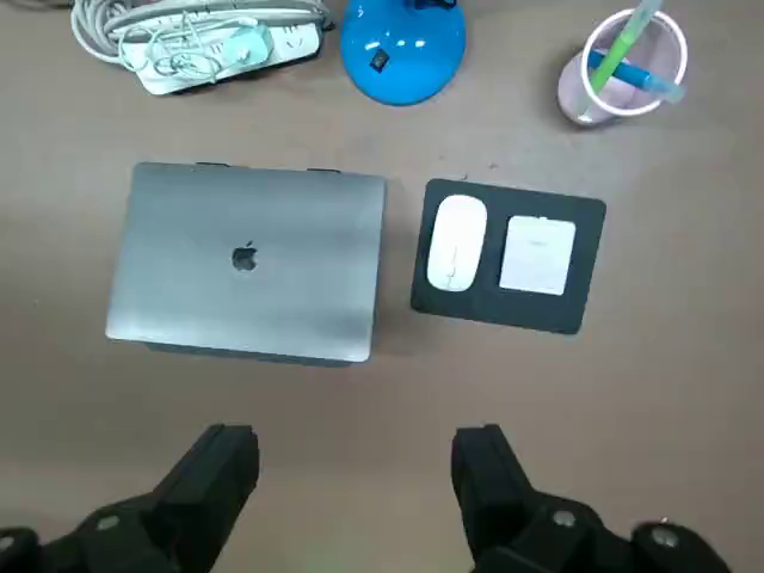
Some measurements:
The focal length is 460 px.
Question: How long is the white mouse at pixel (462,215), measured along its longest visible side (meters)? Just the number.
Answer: 0.110

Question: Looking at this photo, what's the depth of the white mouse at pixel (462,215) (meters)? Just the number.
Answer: 0.522

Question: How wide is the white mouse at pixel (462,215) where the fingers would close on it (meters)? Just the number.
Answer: 0.057

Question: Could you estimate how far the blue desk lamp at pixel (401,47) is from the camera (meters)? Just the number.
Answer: 0.509

